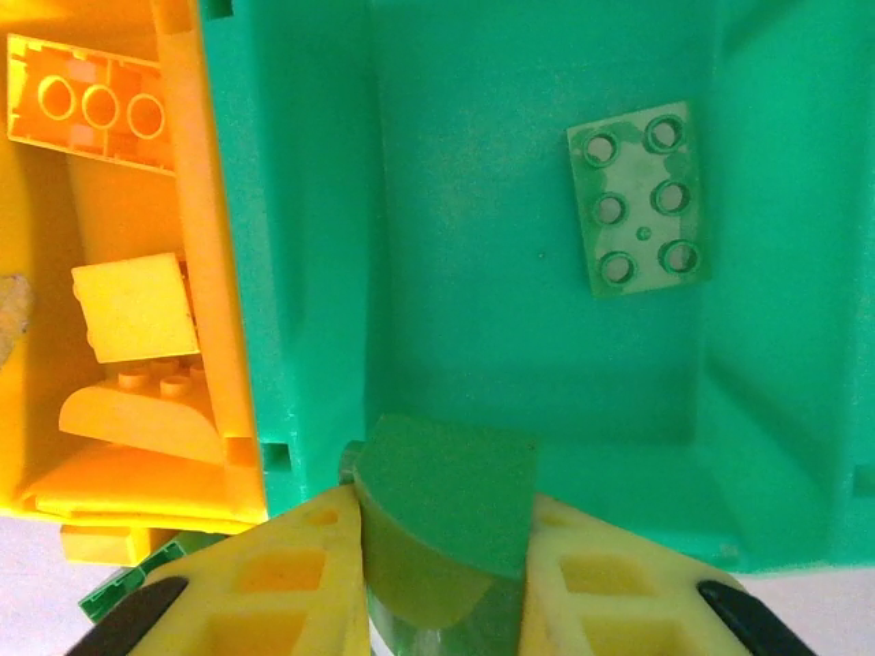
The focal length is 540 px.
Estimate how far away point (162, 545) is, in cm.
20.7
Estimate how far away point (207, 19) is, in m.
0.097
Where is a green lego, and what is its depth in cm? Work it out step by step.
Position in the image: (633, 160)
Endpoints: (626, 115), (655, 288)
Apparent span = sqrt((655 - 626)^2 + (288 - 115)^2) = 175 px
Physical span: about 4.6 cm
Depth = focal length * physical span / apparent span = 540 * 4.6 / 175 = 14.2 cm
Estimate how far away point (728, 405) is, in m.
0.146
